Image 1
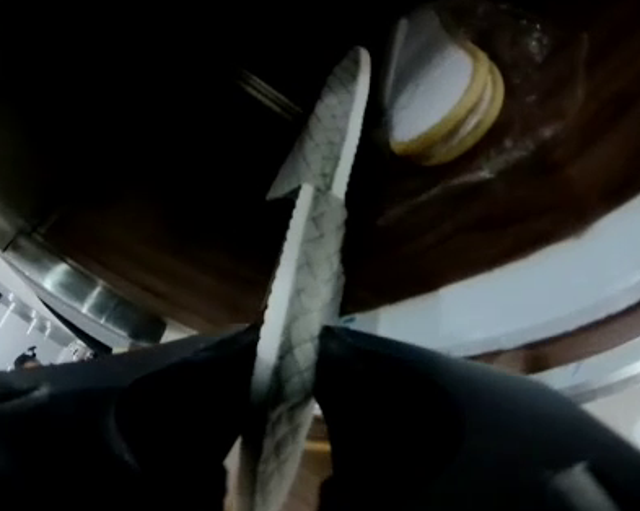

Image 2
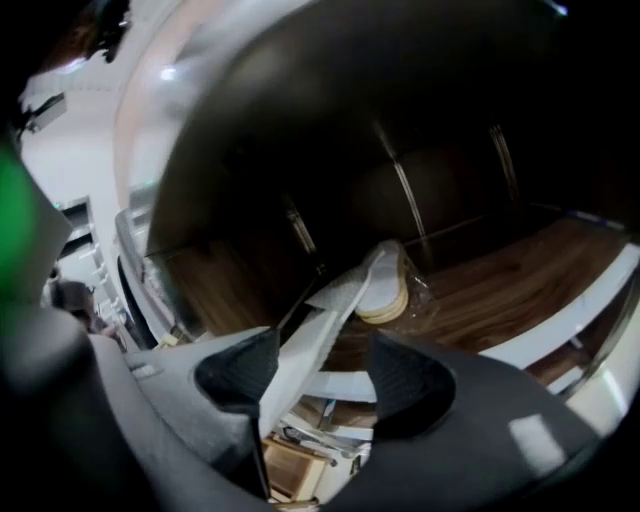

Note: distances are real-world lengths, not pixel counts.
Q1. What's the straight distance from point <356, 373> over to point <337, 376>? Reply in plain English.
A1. From point <356, 373> to point <337, 376> it is 0.9 inches.

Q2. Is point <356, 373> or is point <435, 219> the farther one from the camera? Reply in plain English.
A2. Of point <356, 373> and point <435, 219>, the one farther from the camera is point <435, 219>.

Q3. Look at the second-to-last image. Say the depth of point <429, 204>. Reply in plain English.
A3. Relative to the camera, point <429, 204> sits at a depth of 4.9 inches.

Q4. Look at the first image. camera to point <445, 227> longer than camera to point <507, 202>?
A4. Yes

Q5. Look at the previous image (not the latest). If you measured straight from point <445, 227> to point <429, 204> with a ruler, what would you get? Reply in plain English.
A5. The 3D distance between point <445, 227> and point <429, 204> comes to 0.7 inches.

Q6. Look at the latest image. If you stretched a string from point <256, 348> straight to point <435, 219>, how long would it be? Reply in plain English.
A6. Going straight from point <256, 348> to point <435, 219> covers 19.4 inches.

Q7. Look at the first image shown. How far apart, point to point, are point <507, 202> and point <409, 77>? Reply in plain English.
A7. The distance of point <507, 202> from point <409, 77> is about 5.2 inches.

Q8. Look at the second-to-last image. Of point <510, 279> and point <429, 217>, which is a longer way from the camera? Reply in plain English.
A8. From the camera's viewpoint, the farther of point <510, 279> and point <429, 217> is point <429, 217>.

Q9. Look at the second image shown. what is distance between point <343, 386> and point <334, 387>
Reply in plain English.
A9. The straight-line distance between point <343, 386> and point <334, 387> is 0.5 inches.

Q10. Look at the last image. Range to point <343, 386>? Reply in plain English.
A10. The camera depth at point <343, 386> is 5.3 inches.

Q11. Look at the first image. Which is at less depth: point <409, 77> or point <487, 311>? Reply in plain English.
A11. Point <409, 77> and point <487, 311> differ in depth, and the closer of them is point <487, 311>.

